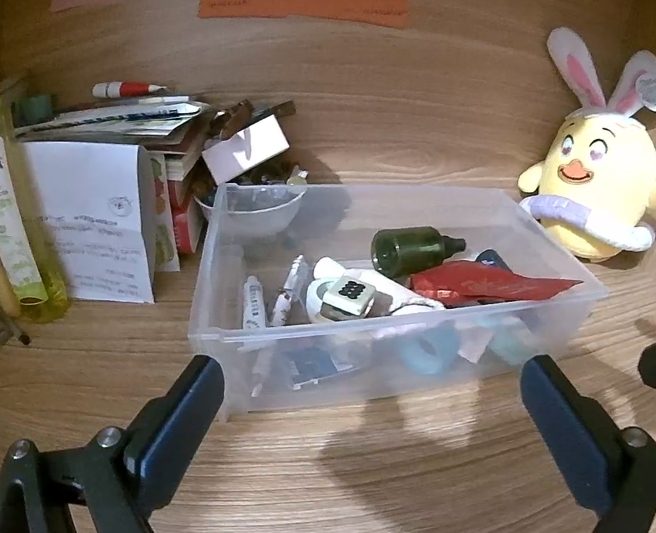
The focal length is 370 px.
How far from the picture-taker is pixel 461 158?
16.21 inches

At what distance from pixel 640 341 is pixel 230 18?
507mm

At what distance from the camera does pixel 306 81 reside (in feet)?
1.121

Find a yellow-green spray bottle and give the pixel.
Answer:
(6, 203)

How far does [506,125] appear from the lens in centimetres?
39.1

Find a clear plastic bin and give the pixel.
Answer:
(265, 378)

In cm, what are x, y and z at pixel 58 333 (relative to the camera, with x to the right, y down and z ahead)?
(-22.4, 5.6, 24.1)

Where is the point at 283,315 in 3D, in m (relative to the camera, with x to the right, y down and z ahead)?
(-0.032, 0.035, 0.261)

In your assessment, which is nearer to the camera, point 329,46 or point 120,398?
point 120,398

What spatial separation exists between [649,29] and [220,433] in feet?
2.027

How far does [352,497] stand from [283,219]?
218mm

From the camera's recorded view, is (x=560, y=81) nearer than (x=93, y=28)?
No

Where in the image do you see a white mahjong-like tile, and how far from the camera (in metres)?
[350,292], 0.230 metres

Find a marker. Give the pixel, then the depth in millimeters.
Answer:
(128, 90), 301 millimeters

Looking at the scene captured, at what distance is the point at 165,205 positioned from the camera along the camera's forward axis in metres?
0.285

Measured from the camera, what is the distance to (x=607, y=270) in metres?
0.350

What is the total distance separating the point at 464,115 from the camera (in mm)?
379

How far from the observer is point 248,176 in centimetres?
32.3

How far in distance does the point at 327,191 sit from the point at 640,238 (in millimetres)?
318

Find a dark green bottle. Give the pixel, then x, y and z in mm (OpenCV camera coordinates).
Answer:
[412,249], at (68, -14, 293)

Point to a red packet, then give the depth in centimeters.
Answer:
(488,285), 24.3 centimeters

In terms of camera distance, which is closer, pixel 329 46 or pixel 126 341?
pixel 126 341

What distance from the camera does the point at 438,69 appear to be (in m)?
0.346
